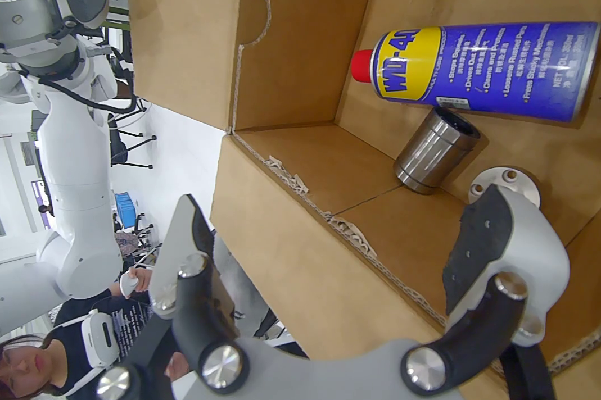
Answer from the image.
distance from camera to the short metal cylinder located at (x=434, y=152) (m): 0.24
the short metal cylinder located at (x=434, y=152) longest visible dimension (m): 0.08
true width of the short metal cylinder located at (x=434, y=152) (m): 0.05
